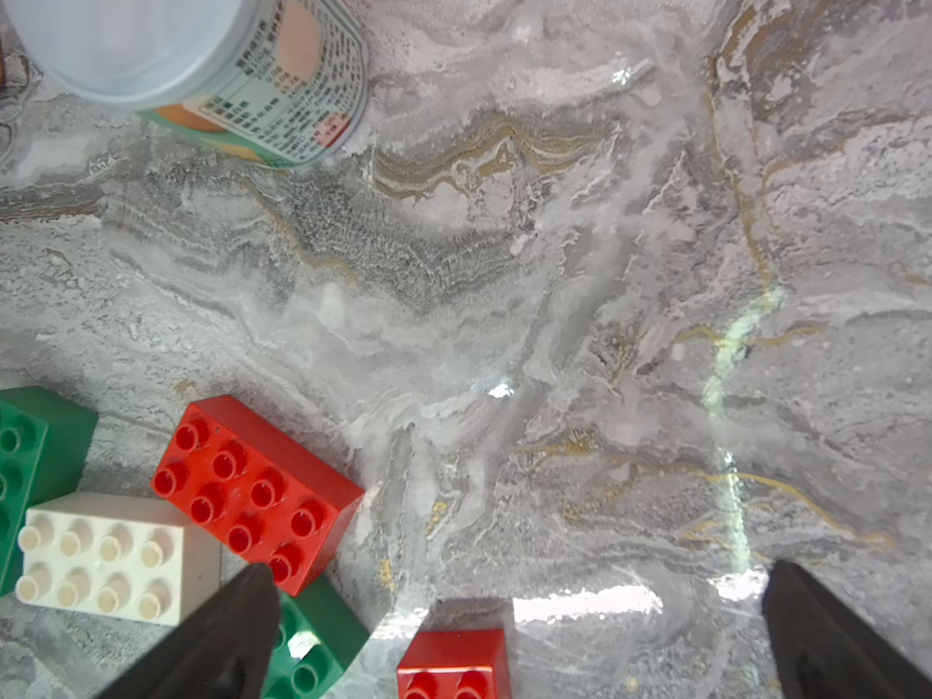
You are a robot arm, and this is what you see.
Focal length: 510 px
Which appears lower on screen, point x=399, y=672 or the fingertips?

Point x=399, y=672 is lower in the 2D image.

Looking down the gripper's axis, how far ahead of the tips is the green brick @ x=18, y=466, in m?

0.074 m ahead.

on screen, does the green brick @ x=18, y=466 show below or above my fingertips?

The green brick @ x=18, y=466 appears above the fingertips in the image.

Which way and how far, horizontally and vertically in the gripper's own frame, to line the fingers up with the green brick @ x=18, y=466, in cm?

The in-plane displacement from the gripper axis to the green brick @ x=18, y=466 amounts to 18.1 cm to the left and 4.1 cm down.

